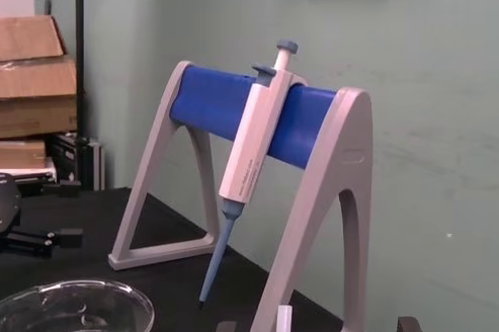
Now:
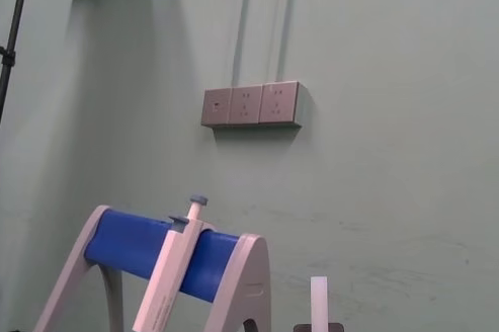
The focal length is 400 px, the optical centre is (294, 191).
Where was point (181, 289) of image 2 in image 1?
[269, 153]
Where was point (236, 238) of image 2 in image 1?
[332, 93]
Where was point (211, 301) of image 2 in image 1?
[302, 167]
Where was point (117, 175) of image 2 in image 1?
[203, 35]
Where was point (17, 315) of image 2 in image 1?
[129, 173]
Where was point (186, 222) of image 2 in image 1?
[273, 73]
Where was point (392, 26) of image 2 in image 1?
out of view
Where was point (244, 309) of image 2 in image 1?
[340, 178]
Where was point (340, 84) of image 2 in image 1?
out of view
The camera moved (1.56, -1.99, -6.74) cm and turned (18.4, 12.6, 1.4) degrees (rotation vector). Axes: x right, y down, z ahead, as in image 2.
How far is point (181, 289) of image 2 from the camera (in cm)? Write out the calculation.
Same point in image 1: (269, 153)
Lens distortion: small
Corrected for the turn = (269, 153) rotated by (-18.4, -12.6, -1.4) degrees = (176, 287)
Parallax in x = 176 − 181 = -5 px, too small to triangulate
Depth by eye ≈ 40.7 cm
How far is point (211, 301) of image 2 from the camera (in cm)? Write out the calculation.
Same point in image 1: (302, 167)
Lens distortion: small
Corrected for the turn = (302, 167) rotated by (-18.4, -12.6, -1.4) degrees = (212, 300)
Parallax in x = 212 − 211 = 1 px, too small to triangulate
Depth by eye ≈ 38.4 cm
